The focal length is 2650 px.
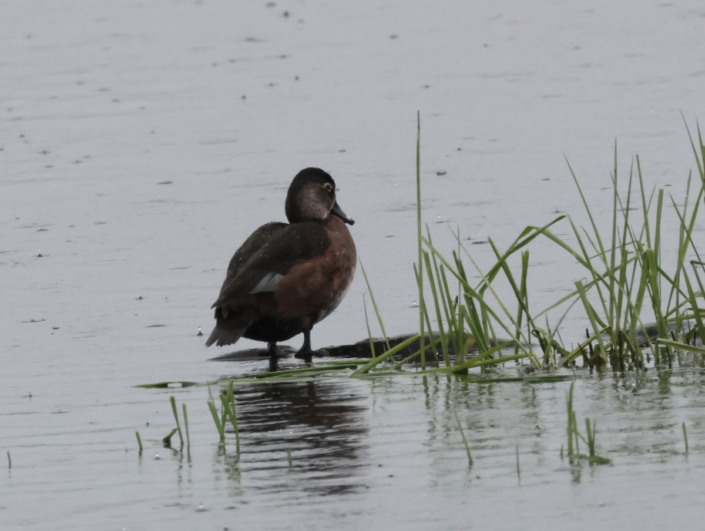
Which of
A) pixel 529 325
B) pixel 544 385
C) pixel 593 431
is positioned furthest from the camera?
pixel 529 325

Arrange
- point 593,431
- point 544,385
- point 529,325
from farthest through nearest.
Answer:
point 529,325, point 544,385, point 593,431

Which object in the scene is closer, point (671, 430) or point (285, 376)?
point (671, 430)

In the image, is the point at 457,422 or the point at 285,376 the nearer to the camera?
the point at 457,422

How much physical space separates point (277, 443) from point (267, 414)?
1.03 m

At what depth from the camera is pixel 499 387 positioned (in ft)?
33.4

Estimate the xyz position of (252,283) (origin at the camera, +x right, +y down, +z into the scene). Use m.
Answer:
(-0.50, 0.09, 13.33)

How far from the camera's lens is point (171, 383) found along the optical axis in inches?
460

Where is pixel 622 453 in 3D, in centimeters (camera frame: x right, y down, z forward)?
(82, 57, 805)

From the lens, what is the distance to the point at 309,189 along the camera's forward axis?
1503cm

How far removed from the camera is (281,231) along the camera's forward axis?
14.1 m

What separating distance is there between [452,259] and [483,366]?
16.8ft

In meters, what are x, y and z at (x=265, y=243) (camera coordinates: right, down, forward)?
(-0.45, -0.12, 13.87)

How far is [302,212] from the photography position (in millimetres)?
15008

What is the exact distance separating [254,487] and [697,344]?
4.05 meters

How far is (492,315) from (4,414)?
80.4 inches

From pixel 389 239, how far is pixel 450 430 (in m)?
8.58

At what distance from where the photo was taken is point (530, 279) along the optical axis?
15039 millimetres

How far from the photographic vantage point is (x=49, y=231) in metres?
19.4

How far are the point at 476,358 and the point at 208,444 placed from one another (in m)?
1.88

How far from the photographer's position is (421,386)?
10625mm

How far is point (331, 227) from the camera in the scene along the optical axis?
14.8 metres

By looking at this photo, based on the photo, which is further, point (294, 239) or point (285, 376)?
point (294, 239)
